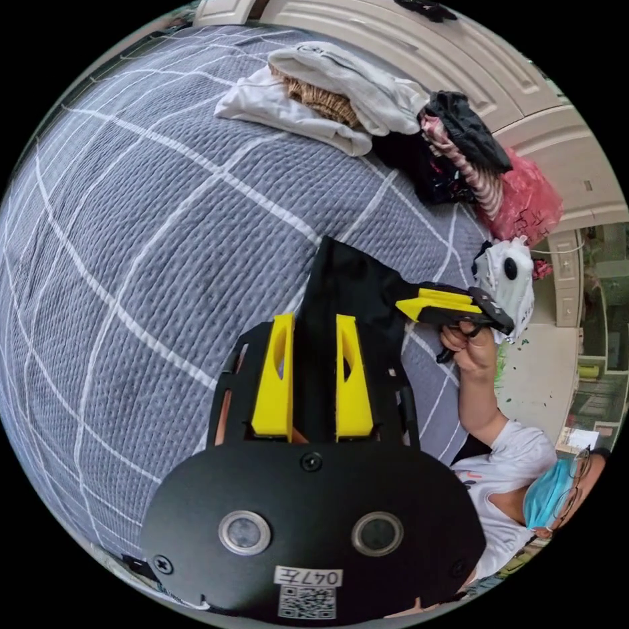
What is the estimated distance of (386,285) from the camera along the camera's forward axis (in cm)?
19.1

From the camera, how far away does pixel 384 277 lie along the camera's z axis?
0.191 meters

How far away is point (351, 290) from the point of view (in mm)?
184

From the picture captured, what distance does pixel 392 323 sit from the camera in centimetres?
19.9

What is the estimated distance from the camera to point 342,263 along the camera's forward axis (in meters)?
0.177

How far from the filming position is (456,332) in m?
0.202

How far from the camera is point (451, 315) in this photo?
16.6 cm
